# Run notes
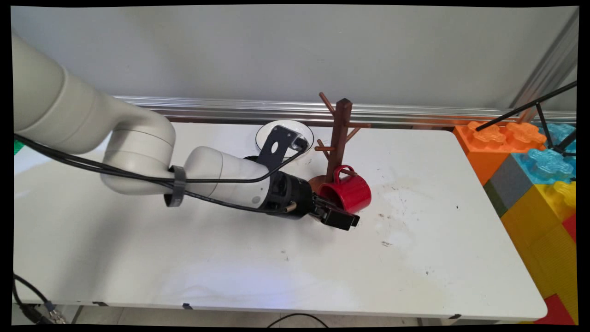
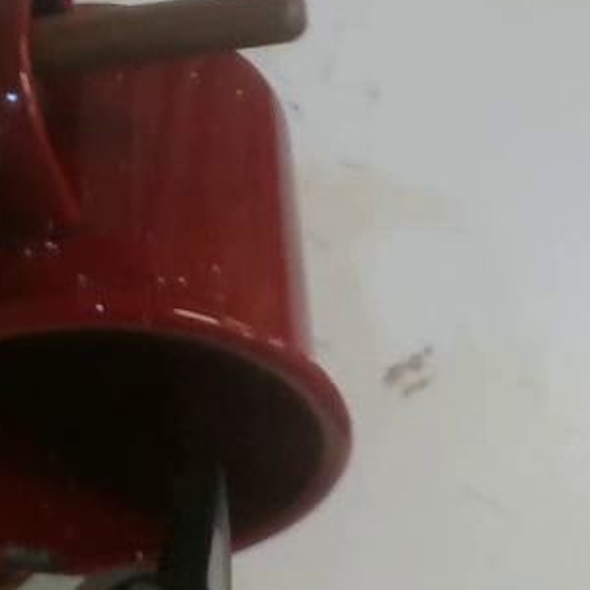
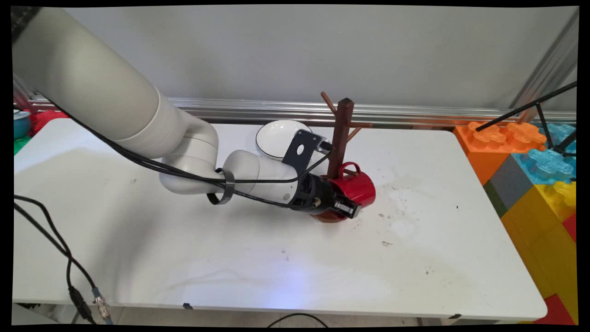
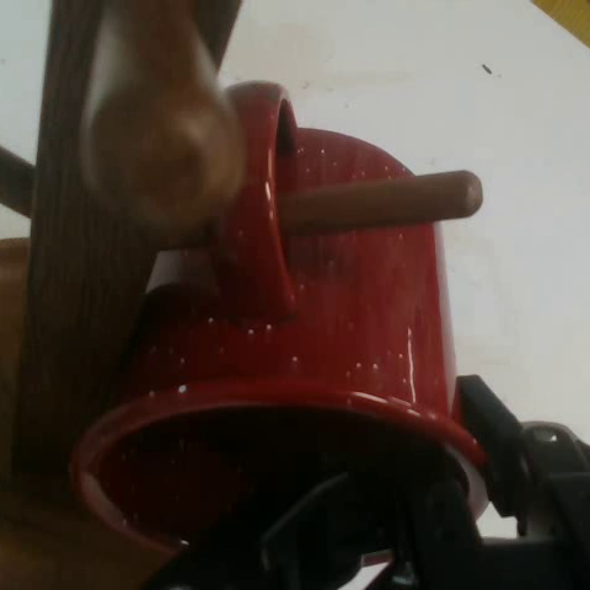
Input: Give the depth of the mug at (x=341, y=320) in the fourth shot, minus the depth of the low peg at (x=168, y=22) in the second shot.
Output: -2 inches.
